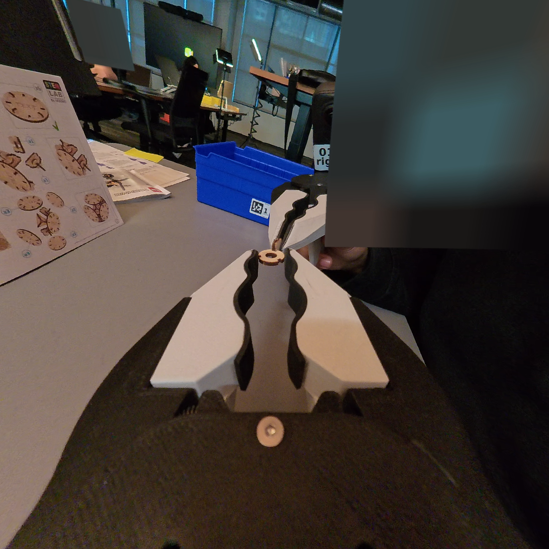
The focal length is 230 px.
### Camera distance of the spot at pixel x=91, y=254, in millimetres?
273

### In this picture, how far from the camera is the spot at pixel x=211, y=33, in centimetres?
422.1

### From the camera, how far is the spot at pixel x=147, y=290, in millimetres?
254

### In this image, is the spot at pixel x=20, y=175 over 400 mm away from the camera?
nope

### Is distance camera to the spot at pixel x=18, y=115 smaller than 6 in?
nope

